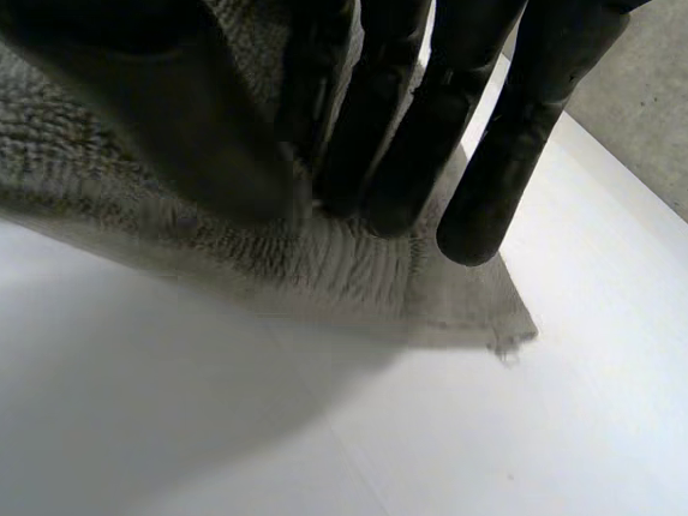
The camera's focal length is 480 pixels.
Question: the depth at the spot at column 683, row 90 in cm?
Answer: The camera sees the spot at column 683, row 90 at a depth of 49.1cm.

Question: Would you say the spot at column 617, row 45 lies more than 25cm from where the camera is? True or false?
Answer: true

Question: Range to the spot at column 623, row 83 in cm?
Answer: From the lens, the spot at column 623, row 83 is about 52.2cm away.

